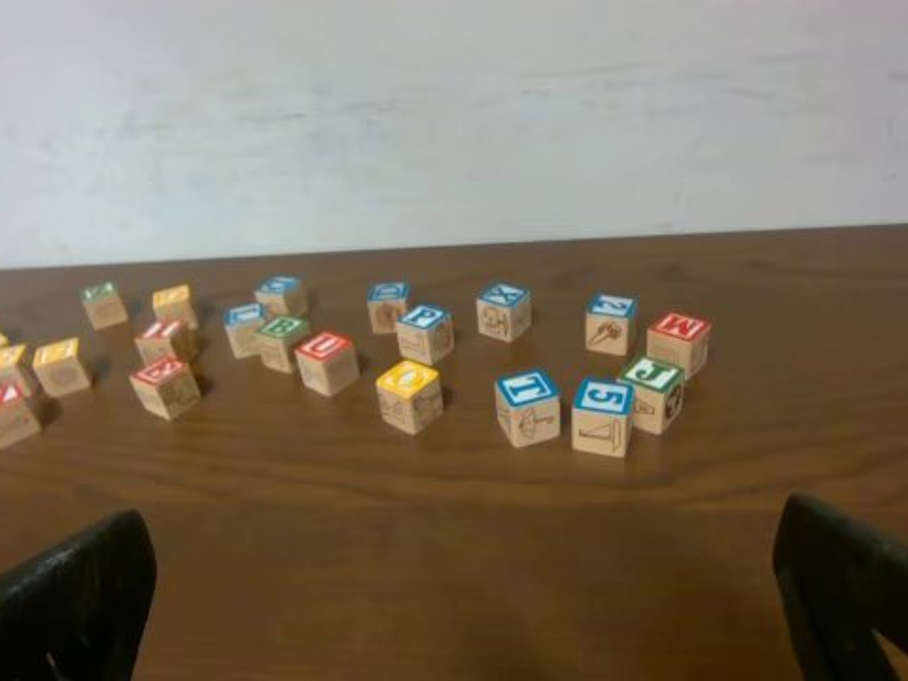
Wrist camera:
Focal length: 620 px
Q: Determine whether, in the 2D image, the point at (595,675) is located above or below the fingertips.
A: below
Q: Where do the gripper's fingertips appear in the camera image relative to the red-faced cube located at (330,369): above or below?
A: below
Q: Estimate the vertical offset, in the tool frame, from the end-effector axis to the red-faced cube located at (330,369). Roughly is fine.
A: down 5 inches
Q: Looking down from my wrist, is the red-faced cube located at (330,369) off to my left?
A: yes
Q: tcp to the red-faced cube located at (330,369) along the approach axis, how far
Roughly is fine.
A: about 12 inches
